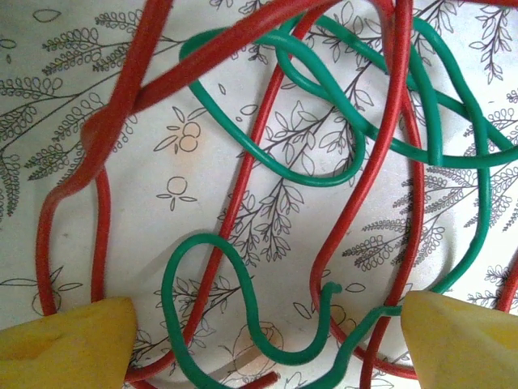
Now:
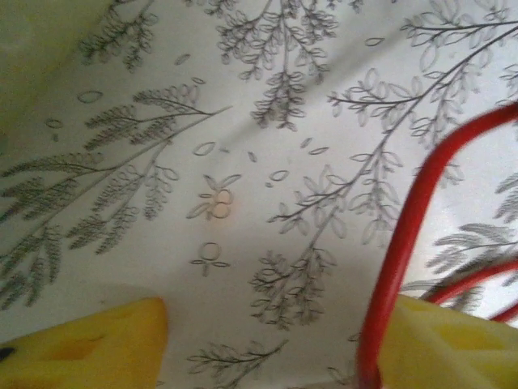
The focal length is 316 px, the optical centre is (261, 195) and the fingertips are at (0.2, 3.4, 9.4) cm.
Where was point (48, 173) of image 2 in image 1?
[3, 97]
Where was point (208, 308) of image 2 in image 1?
[175, 242]
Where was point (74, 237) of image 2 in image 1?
[33, 167]
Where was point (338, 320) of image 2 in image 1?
[304, 257]
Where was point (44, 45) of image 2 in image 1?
out of view
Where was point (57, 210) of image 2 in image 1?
[13, 138]
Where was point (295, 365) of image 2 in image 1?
[261, 299]
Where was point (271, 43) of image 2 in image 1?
out of view
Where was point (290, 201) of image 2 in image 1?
[260, 136]
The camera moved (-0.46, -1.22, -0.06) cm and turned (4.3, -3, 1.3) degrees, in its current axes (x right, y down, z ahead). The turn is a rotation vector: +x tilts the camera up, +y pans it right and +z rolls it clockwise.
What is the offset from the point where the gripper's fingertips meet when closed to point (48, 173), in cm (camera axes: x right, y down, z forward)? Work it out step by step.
Same point in image 1: (3, 97)
Lens distortion: small
Without the rotation = (3, 97) rotated by (-4.3, 3, -1.3) degrees = (32, 131)
Parallax in y = 131 - 173 = -42 px
Pixels from centre = 131 - 195 = -64 px
Depth = (focal length * move down - pixels from centre * move ahead) / parallax = (316 * (-1.22) - (-64) * (-0.06)) / (-42) = (-385.52 - 3.84) / (-42) = -389.36 / (-42) = 9.3 cm
Right of the camera = (x - centre x) * depth / focal length = (48 - 261) * 9.3 / 316 = -6.3 cm
Down from the camera = (y - centre y) * depth / focal length = (173 - 195) * 9.3 / 316 = -0.6 cm
From the fingertips = (right, down, depth) - fingertips = (-6.3, -0.6, 9.3) - (0.2, 3.4, 9.4) = (-6.5, -4.0, -0.1) cm
Between the fingers? no
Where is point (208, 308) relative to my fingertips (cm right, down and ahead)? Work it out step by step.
Same point in image 1: (175, 242)
Lens distortion: small
Without the rotation = (175, 242) rotated by (-4.3, 3, -1.3) degrees = (193, 268)
Parallax in y = 268 - 308 = -40 px
Pixels from centre = 268 - 195 = 73 px
Depth = (focal length * move down - pixels from centre * move ahead) / parallax = (316 * (-1.22) - 73 * (-0.06)) / (-40) = (-385.52 - (-4.38)) / (-40) = -381.14 / (-40) = 9.5 cm
Right of the camera = (x - centre x) * depth / focal length = (208 - 261) * 9.5 / 316 = -1.6 cm
Down from the camera = (y - centre y) * depth / focal length = (308 - 195) * 9.5 / 316 = 3.4 cm
From the fingertips = (right, down, depth) - fingertips = (-1.6, 3.4, 9.5) - (0.2, 3.4, 9.4) = (-1.8, 0.0, 0.1) cm
Between the fingers? yes
